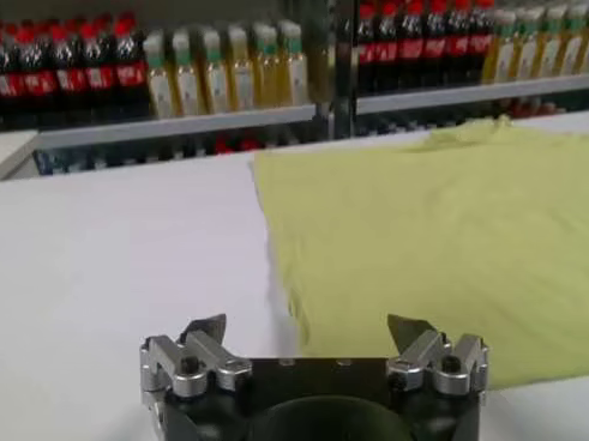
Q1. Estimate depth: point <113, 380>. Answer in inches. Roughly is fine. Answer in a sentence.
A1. Looking through the camera, point <113, 380> is about 10 in away.

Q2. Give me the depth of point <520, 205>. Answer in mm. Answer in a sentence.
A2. Point <520, 205> appears at a camera distance of 432 mm.

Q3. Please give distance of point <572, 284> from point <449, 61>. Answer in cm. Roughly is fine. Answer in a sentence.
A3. Point <572, 284> and point <449, 61> are 99 cm apart.

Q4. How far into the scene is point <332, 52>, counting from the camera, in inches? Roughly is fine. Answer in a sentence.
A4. In this image, the depth of point <332, 52> is roughly 38 in.

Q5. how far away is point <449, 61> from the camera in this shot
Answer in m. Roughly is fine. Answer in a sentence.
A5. In this image, the depth of point <449, 61> is roughly 1.14 m.

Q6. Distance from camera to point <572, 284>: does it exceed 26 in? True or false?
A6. false

